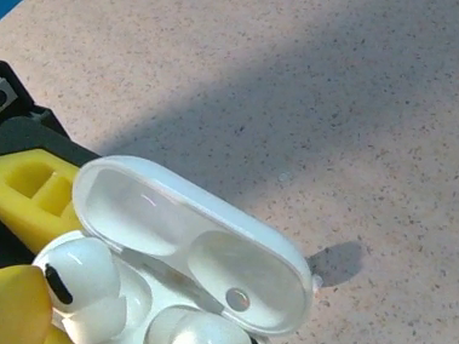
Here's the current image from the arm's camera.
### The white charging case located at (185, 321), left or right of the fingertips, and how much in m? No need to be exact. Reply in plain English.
0.02 metres left or so.

